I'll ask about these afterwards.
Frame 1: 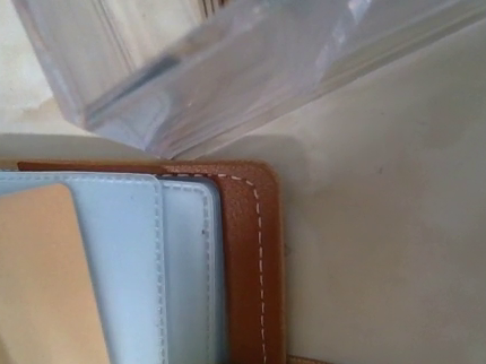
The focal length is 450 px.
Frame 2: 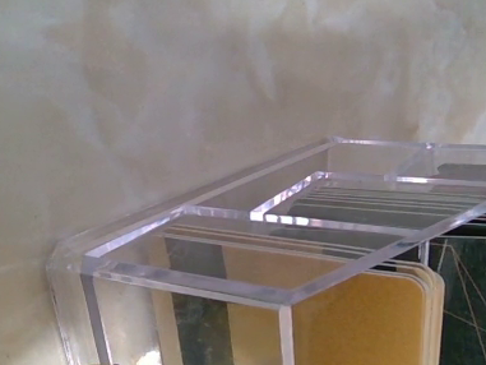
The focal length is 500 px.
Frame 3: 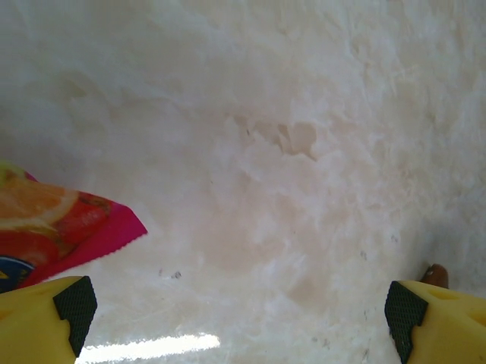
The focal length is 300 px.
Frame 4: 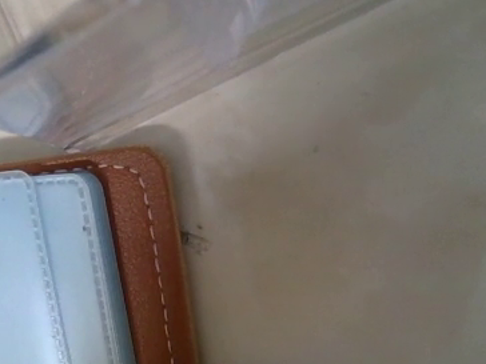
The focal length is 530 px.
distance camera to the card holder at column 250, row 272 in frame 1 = 8 centimetres
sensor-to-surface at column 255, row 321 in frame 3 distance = 20 centimetres
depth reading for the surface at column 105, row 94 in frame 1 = 9 centimetres
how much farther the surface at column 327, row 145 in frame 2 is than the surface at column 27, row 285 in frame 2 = 6 centimetres
